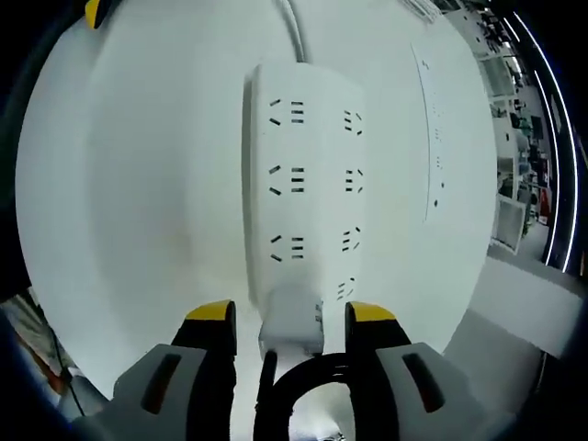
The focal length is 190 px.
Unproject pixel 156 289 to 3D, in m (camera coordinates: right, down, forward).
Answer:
(-0.118, 0.060, 0.130)

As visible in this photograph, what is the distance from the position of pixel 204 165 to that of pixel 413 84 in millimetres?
287

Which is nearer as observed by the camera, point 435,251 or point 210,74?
point 210,74

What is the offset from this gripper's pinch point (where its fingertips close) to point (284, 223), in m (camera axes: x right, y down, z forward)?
(-0.017, -0.053, 0.007)

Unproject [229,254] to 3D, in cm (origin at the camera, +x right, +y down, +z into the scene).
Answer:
(-5.2, 2.8, 15.3)

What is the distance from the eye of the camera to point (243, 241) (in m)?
0.16

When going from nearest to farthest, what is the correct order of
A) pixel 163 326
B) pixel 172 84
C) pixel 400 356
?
pixel 400 356
pixel 172 84
pixel 163 326

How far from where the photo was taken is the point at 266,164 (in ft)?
0.41

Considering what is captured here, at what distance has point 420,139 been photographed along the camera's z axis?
20.0 centimetres

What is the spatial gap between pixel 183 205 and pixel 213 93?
9.2 cm

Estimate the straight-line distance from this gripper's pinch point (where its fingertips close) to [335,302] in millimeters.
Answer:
47

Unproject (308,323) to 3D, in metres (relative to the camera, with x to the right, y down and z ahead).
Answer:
(0.009, 0.059, 0.101)

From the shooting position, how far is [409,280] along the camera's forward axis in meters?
0.25

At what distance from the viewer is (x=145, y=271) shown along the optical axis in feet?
0.41

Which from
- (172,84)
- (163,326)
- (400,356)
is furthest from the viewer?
(163,326)

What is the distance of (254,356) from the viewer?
0.19m

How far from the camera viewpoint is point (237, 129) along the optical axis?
0.14m

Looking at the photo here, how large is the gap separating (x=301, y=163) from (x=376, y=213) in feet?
0.35

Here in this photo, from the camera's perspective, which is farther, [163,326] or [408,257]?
[408,257]

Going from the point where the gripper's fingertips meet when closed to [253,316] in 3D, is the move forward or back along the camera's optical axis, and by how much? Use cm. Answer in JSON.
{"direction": "forward", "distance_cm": 4.7}

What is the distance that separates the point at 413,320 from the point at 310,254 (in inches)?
12.62

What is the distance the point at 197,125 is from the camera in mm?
122

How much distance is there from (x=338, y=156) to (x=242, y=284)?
0.437ft

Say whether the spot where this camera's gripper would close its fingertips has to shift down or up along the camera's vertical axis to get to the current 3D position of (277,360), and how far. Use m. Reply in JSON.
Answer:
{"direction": "down", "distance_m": 0.024}

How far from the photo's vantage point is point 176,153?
0.12 m

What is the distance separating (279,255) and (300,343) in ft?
0.21

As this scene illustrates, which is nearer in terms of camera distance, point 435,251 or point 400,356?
point 400,356
